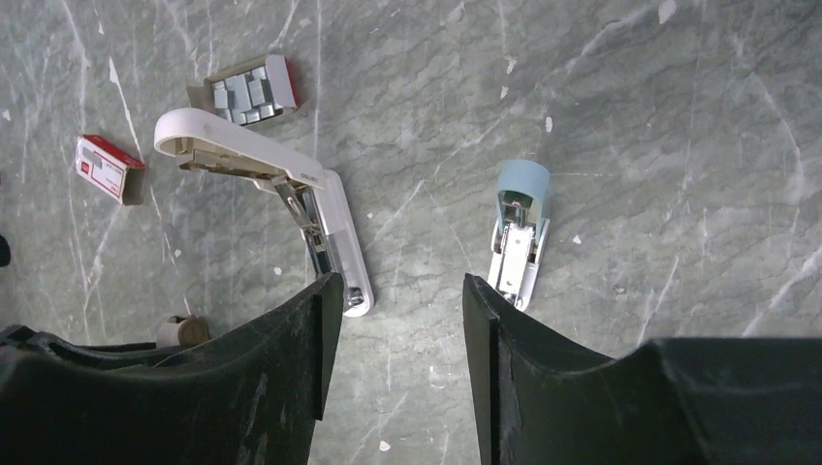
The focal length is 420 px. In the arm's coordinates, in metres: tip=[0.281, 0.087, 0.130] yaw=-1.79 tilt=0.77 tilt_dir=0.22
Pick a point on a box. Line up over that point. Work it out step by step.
Box: at (110, 169)
Spot straight below the gripper: (487, 226)
Error right in the picture ≈ -0.329 m
Error up in the picture ≈ 0.033 m
Picture right, in the arm's axes = (cos(yaw), sin(yaw)) = (cos(-1.79), sin(-1.79)) = (-0.217, -0.976)
Picture up, in the arm's axes = (-sin(yaw), cos(yaw)) = (0.976, -0.217)
Move = error right × picture right + error up × picture up = -0.329 × (-0.217, -0.976) + 0.033 × (0.976, -0.217) = (0.104, 0.314) m
New position = tip + move = (0.281, 0.087) + (0.104, 0.314) = (0.385, 0.401) m
Distance to move = √(0.104² + 0.314²) = 0.331 m
Lined up before moving (within 0.02 m)? 0.331 ≥ 0.02, so no
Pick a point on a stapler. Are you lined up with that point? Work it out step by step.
Stapler: at (212, 145)
Spot straight below the gripper: (487, 226)
Error right in the picture ≈ -0.112 m
Error up in the picture ≈ 0.050 m
Picture right, in the arm's axes = (cos(yaw), sin(yaw)) = (cos(-1.79), sin(-1.79)) = (-0.217, -0.976)
Picture up, in the arm's axes = (-sin(yaw), cos(yaw)) = (0.976, -0.217)
Move = error right × picture right + error up × picture up = -0.112 × (-0.217, -0.976) + 0.050 × (0.976, -0.217) = (0.073, 0.098) m
New position = tip + move = (0.281, 0.087) + (0.073, 0.098) = (0.354, 0.185) m
Distance to move = √(0.073² + 0.098²) = 0.122 m
Lined up (within 0.02 m)? 0.122 ≥ 0.02, so no
